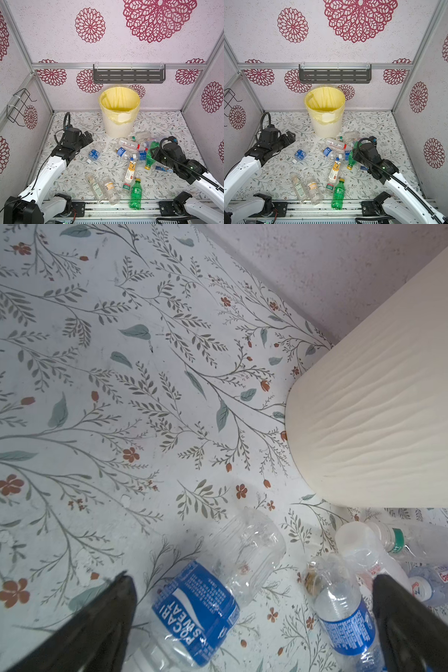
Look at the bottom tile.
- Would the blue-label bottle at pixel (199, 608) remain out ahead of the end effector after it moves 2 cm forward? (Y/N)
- Y
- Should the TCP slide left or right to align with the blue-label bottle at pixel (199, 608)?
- From what I can see, left.
